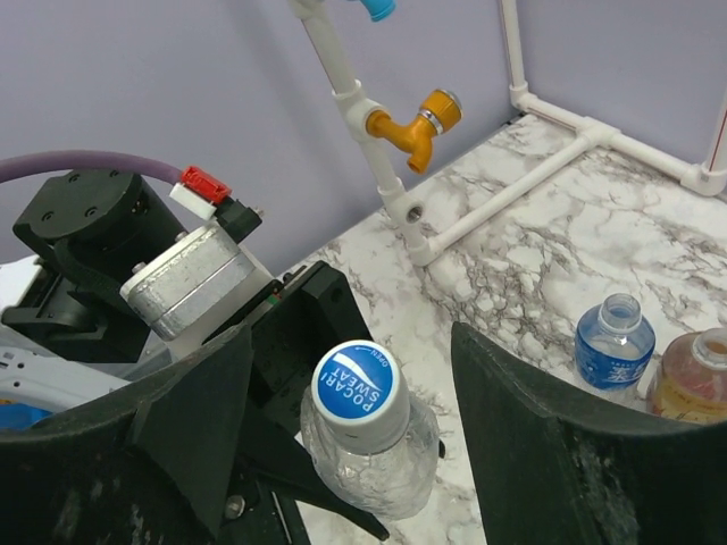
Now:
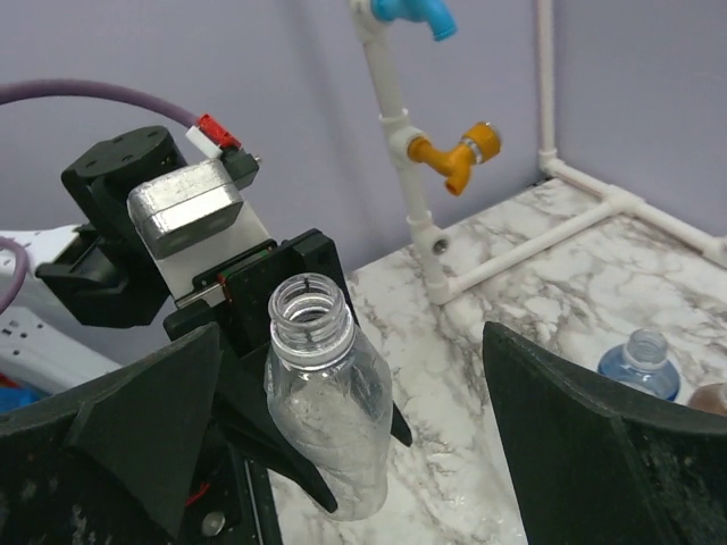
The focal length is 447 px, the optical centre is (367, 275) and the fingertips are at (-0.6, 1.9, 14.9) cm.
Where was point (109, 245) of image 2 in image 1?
[80, 293]
